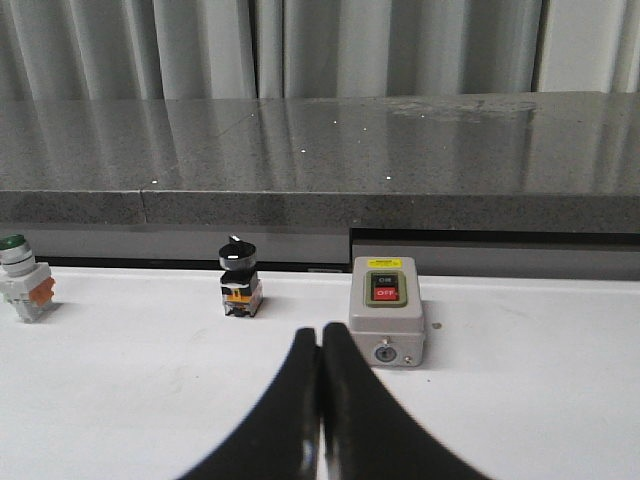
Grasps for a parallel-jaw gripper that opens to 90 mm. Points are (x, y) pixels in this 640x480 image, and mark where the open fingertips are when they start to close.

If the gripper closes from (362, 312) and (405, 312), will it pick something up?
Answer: No

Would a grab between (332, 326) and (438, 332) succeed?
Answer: Yes

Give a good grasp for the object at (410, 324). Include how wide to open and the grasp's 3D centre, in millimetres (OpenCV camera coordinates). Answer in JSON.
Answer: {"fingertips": [[338, 311], [430, 313]], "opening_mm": 79, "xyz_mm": [58, 73, 427]}

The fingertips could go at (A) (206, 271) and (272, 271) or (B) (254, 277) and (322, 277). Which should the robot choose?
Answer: A

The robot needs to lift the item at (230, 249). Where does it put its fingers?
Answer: [[210, 271], [266, 274]]

